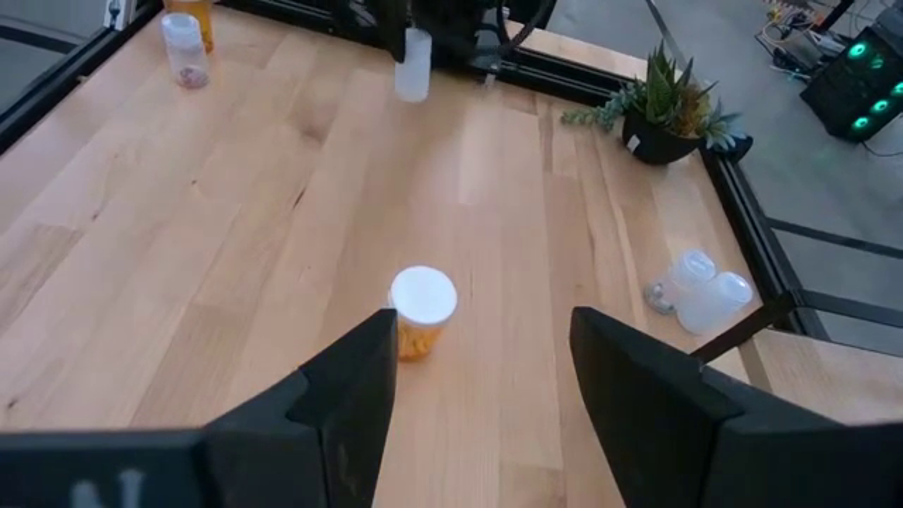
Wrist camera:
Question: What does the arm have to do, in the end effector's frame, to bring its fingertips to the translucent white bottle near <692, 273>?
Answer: Right 20.1 cm, then down 10.2 cm, then forward 26.9 cm.

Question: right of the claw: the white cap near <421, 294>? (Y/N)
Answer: N.

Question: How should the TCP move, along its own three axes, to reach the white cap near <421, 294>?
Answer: Left 3.0 cm, then down 7.8 cm, then forward 17.9 cm.

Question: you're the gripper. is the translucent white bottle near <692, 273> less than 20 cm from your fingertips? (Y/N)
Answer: N.

